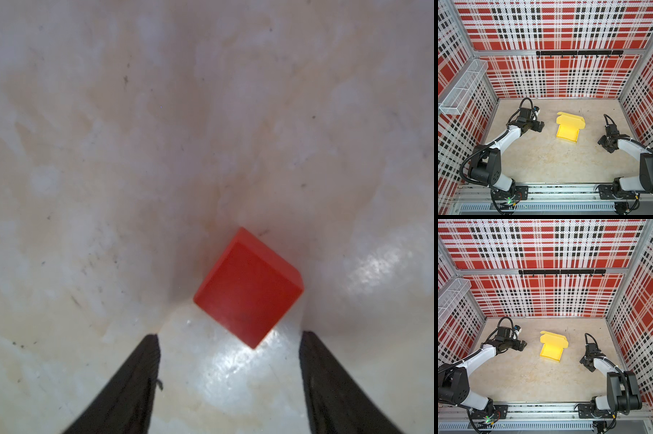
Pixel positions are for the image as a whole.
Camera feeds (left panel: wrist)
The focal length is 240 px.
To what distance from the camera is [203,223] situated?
10.4cm

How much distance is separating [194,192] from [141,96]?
4.2 cm

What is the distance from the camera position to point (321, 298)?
0.099m

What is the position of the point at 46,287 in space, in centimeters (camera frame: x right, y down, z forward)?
(-8.8, 3.4, 13.0)

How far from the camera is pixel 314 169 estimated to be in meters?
0.090

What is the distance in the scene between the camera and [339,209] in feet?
0.297

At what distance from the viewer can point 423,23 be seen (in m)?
0.074

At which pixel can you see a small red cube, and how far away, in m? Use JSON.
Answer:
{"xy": [246, 289], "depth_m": 0.090}

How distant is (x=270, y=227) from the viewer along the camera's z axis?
0.321 ft

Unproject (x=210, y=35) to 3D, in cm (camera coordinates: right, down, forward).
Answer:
(-0.2, -6.3, 8.9)

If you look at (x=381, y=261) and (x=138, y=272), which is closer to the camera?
(x=381, y=261)

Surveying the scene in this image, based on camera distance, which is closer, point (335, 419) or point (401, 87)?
point (335, 419)

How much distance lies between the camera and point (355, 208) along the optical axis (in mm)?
89

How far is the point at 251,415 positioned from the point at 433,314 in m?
0.090

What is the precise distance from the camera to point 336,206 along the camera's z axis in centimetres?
9.1

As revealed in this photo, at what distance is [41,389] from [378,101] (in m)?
0.212

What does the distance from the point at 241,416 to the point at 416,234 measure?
0.109 meters

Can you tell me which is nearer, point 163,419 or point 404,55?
point 404,55
